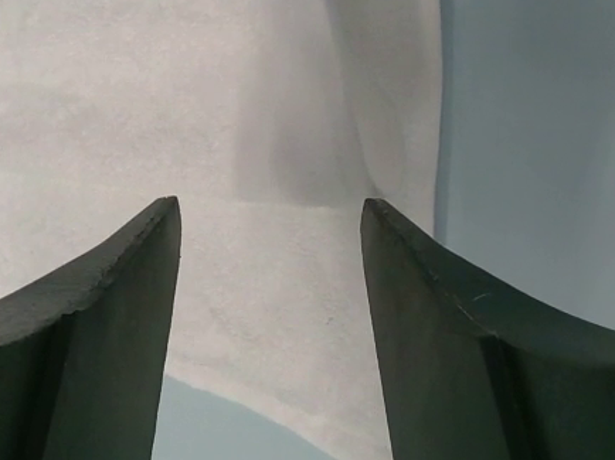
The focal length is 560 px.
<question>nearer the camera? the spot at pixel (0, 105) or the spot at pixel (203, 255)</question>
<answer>the spot at pixel (203, 255)</answer>
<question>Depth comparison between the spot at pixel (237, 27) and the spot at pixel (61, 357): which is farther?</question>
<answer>the spot at pixel (237, 27)</answer>
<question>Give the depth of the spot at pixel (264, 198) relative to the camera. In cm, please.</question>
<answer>20.9 centimeters</answer>
